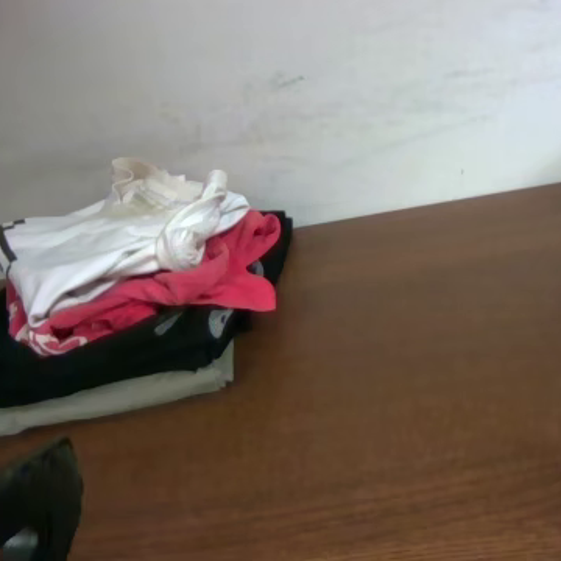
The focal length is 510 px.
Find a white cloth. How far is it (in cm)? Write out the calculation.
Position in the image: (137, 234)
Edges: (17, 291), (225, 173)
Size in pixels = √((225 − 17)² + (291 − 173)²) = 239 px
Real size ≈ 18.3 cm
Distance = focal length × real size / size in pixels = 510 × 18.3 / 239 = 39.1 cm
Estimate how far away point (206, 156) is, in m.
0.596
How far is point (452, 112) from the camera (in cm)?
57.4
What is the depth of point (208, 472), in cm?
31.9
